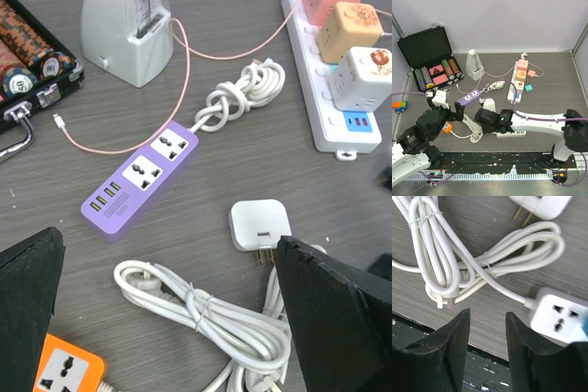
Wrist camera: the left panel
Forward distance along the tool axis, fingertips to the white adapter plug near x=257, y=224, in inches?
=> about 6.0 in
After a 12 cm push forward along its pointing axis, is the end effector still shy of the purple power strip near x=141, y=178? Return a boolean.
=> true
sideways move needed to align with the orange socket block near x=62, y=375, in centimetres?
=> left by 9.5 cm
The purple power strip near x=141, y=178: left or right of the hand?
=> left
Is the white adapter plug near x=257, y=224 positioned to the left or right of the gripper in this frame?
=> right
